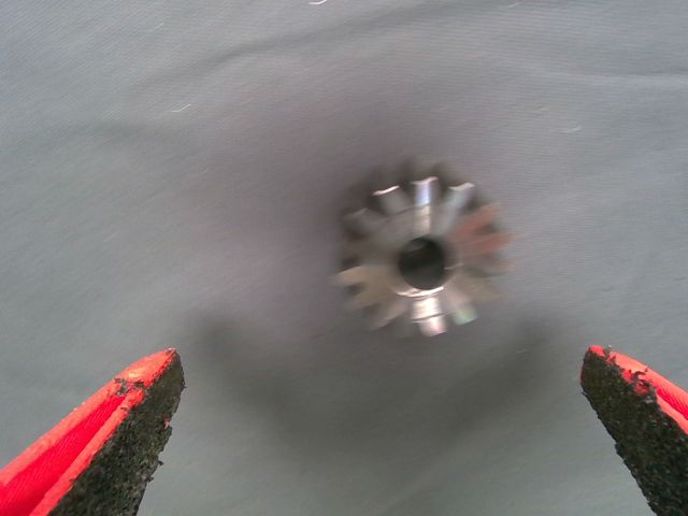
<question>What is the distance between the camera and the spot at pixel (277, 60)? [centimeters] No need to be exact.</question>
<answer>It's about 10 cm away.</answer>
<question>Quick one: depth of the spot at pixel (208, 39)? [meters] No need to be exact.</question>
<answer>Approximately 0.10 m.</answer>
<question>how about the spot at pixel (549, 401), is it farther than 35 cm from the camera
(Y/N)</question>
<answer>N</answer>
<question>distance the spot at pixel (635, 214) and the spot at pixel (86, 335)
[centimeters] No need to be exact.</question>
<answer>Straight line: 16 cm.</answer>
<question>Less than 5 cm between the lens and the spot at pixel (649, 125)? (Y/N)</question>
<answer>N</answer>
